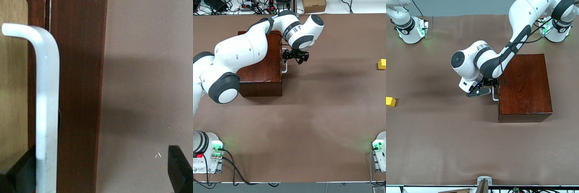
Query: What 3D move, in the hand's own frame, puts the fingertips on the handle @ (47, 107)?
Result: Left 3.1 cm, up 4.9 cm and back 4.1 cm
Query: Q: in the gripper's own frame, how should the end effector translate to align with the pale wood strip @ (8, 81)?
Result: Left 5.9 cm and up 6.3 cm
